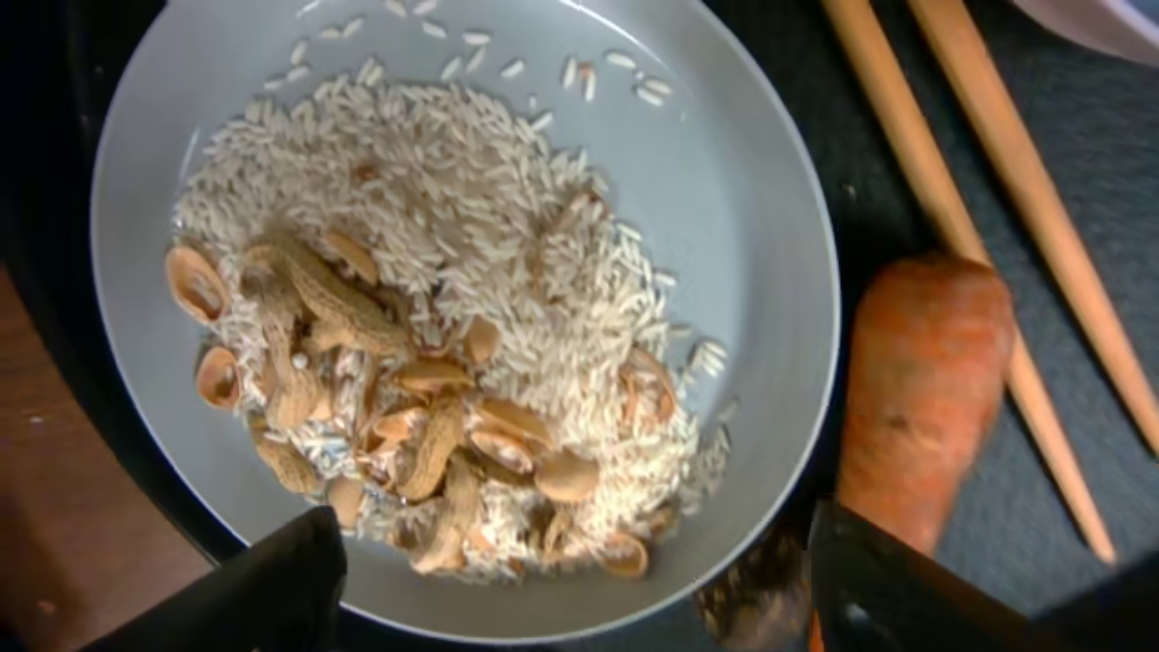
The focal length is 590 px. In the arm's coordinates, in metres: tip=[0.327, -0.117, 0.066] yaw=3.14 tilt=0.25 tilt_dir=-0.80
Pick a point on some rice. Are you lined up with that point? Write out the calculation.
Rice: pixel (473, 189)
Going straight down, the gripper lands at: (618, 399)
Error right in the picture: about -0.037 m
Error up in the picture: about 0.051 m
Picture right, in the arm's axes = (cos(yaw), sin(yaw)) = (cos(3.14), sin(3.14)) = (-1.000, 0.002)
Picture up, in the arm's axes = (-sin(yaw), cos(yaw)) = (-0.002, -1.000)
Move = error right * picture right + error up * picture up = -0.037 * (-1.000, 0.002) + 0.051 * (-0.002, -1.000) = (0.037, -0.051) m
Target = tip + move = (0.327, -0.117) + (0.037, -0.051) = (0.364, -0.168) m
Distance to move = sqrt(0.037^2 + (-0.051)^2) = 0.063 m
Lined up (within 0.02 m)? 0.063 >= 0.02, so no
